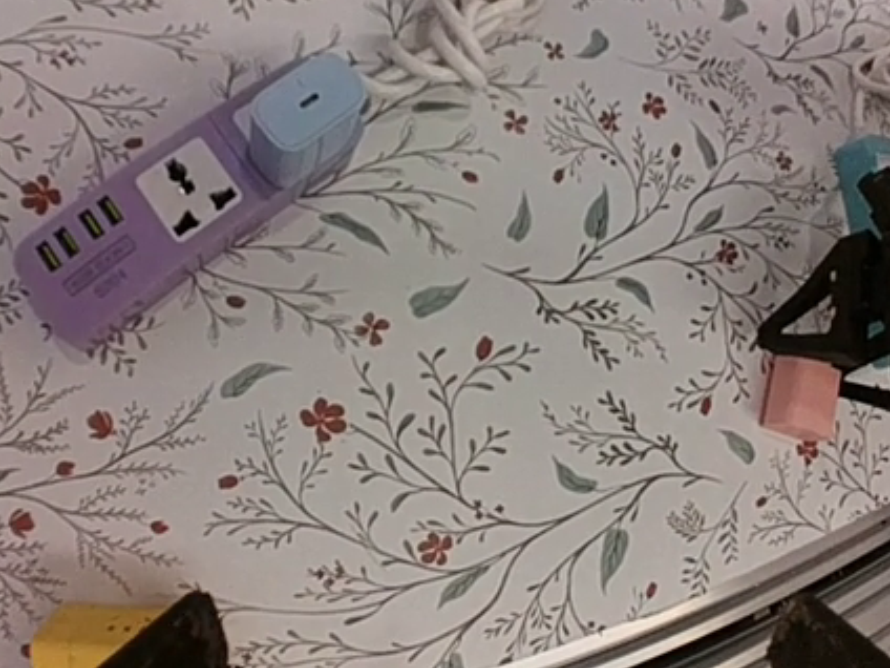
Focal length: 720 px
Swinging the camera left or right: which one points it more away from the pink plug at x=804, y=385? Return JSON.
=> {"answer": "left"}
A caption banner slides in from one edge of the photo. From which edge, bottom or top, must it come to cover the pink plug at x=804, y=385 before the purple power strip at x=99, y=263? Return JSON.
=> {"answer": "bottom"}
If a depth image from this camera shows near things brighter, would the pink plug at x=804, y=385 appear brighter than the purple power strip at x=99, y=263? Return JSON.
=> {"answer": "no"}
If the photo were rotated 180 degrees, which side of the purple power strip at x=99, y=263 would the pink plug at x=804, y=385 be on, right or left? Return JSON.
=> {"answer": "left"}
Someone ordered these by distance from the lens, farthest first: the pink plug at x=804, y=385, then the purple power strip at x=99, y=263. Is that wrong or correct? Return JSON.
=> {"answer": "correct"}
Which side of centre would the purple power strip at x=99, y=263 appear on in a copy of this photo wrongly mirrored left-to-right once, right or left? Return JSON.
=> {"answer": "right"}
